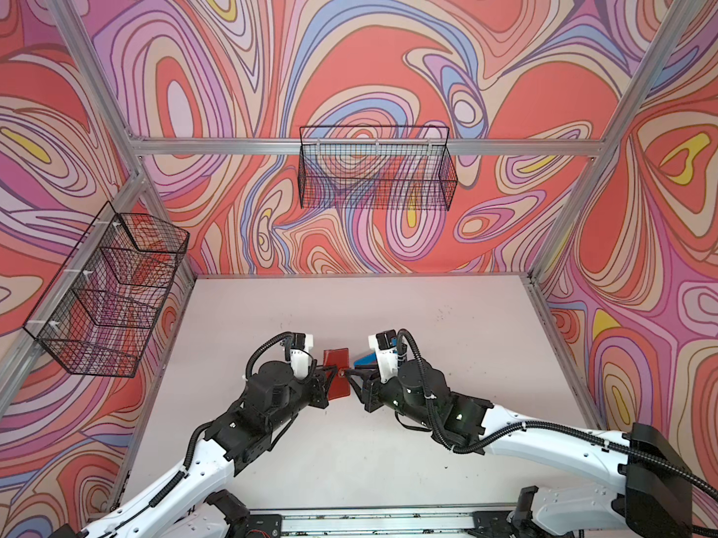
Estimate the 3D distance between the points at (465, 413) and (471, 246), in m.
0.77
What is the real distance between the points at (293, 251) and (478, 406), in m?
0.82
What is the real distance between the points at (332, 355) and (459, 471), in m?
0.41
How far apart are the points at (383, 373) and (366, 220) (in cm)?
61.5
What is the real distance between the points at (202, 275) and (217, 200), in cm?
31.8
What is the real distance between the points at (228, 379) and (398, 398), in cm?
29.0
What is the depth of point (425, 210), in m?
1.12
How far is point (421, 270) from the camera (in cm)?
127.4
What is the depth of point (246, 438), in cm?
54.9
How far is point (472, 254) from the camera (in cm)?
122.7
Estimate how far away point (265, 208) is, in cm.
108.9
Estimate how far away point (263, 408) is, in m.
0.56
